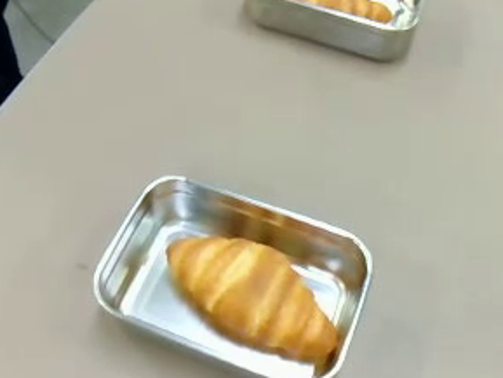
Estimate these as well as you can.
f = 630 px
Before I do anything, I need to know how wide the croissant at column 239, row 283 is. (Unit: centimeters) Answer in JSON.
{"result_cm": 7.3}
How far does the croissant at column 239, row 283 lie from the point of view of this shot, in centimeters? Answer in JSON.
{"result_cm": 46.0}
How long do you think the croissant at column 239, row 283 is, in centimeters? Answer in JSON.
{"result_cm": 12.3}
